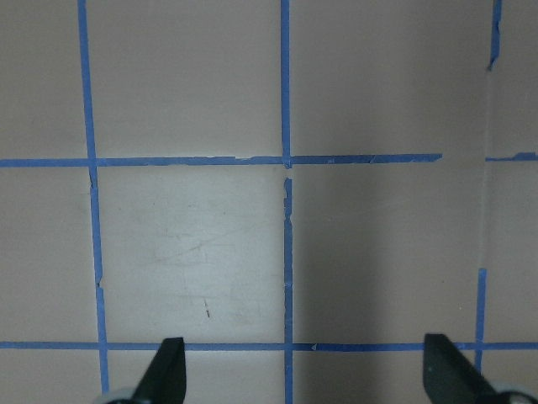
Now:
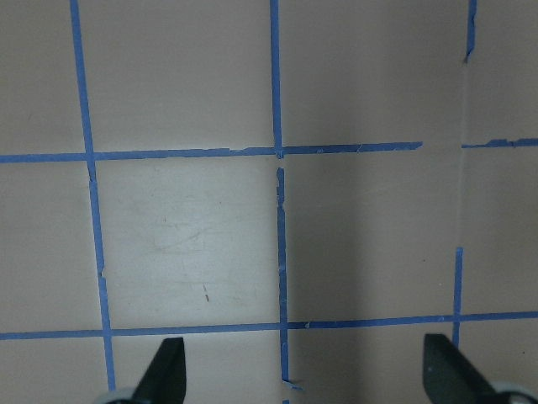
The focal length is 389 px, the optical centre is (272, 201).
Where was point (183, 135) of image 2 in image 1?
[188, 141]
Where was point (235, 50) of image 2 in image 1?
[244, 54]
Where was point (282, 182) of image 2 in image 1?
[289, 193]
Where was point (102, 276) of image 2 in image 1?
[100, 286]
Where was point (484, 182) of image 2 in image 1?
[510, 198]
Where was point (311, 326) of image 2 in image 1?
[318, 349]
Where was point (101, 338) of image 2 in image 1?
[96, 352]
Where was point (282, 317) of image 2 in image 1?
[286, 337]
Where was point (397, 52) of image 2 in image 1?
[415, 58]
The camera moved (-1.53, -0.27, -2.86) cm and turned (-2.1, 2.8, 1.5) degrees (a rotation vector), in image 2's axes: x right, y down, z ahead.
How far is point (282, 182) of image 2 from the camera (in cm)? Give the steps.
Match in image 1: (289, 193)
Lens distortion: small
Corrected for the turn = (289, 193) rotated by (2.1, -2.8, -1.5) degrees = (270, 179)
Shift in x = 270 - 282 = -12 px
Pixels from centre = 270 - 272 = -2 px
Depth = (focal length × move right - pixels from centre × move ahead) / shift = (389 × (-1.53) - (-2) × (-2.86)) / (-12) = (-595.17 - 5.72) / (-12) = -600.89 / (-12) = 50.1 cm
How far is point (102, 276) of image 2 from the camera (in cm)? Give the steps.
Match in image 1: (100, 286)
Lens distortion: small
Corrected for the turn = (100, 286) rotated by (2.1, -2.8, -1.5) degrees = (80, 278)
Shift in x = 80 - 102 = -22 px
Pixels from centre = 80 - 272 = -192 px
Depth = (focal length × move right - pixels from centre × move ahead) / shift = (389 × (-1.53) - (-192) × (-2.86)) / (-22) = (-595.17 - 549.12) / (-22) = -1144.29 / (-22) = 52.0 cm
